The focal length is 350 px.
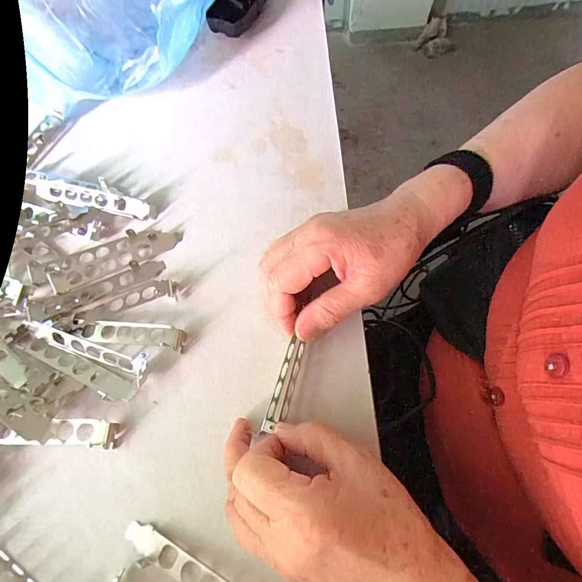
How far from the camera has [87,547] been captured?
0.251 metres

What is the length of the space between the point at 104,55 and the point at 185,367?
40.3 centimetres

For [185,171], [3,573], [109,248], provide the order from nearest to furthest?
[3,573], [109,248], [185,171]

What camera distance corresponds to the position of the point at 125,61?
41.2 centimetres

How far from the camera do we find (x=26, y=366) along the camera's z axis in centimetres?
28.8

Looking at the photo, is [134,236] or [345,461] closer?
[345,461]

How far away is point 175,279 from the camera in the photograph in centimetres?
32.7

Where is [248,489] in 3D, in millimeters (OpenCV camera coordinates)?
(-24, 114, 203)

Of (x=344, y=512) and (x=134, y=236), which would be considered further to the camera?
(x=134, y=236)

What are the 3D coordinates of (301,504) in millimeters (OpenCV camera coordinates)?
(6, 113, 186)

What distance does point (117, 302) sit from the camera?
0.313 meters

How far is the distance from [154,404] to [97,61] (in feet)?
1.301

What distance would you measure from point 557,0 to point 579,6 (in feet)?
0.270

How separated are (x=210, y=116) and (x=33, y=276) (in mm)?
244

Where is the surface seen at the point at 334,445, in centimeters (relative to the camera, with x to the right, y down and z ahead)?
(2.8, 9.9, 22.7)

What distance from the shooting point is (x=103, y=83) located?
401 mm

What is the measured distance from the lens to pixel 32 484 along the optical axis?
266 mm

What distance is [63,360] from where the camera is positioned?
0.297 m

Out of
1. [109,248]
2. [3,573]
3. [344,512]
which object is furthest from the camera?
[109,248]

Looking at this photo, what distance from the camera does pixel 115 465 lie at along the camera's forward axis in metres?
0.271

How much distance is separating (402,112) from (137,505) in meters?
1.504

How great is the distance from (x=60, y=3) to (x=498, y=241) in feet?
1.762

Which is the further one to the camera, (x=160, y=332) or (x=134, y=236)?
(x=134, y=236)
